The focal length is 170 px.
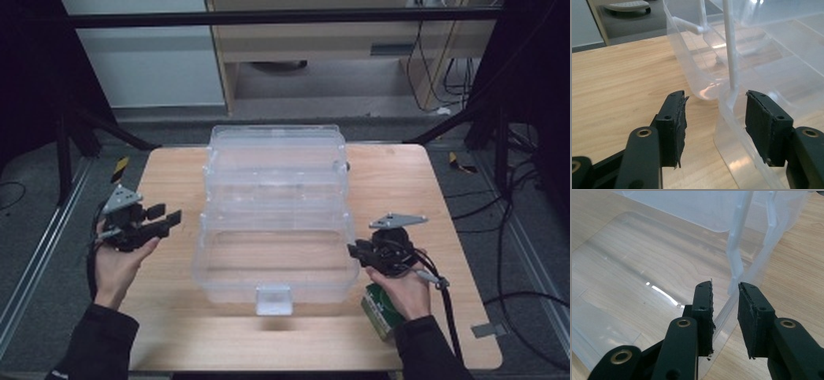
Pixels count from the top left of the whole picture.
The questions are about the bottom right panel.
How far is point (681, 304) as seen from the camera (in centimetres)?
22.4

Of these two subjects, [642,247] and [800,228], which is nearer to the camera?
[800,228]

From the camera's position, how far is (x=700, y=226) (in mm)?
293

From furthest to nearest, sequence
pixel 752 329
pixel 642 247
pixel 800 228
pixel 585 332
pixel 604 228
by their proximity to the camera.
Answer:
pixel 604 228, pixel 642 247, pixel 800 228, pixel 585 332, pixel 752 329

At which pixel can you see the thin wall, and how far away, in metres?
[733,275], 0.212 metres

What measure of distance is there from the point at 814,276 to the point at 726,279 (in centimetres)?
11.3

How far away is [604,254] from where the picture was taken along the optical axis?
300 millimetres

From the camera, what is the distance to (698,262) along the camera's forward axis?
253 millimetres

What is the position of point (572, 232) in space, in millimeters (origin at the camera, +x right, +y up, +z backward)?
(-244, 104, -350)

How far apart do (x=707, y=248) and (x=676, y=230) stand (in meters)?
0.07

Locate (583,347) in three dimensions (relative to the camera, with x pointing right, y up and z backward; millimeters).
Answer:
(-141, -76, -220)

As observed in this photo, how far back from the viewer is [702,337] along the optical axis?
79 millimetres

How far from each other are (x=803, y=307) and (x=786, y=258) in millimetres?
74

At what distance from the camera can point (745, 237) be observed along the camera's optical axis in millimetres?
263

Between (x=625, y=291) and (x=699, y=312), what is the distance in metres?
0.20

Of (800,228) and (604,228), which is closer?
(800,228)

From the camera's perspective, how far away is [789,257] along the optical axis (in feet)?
0.75

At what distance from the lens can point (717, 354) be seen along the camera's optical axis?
0.18m
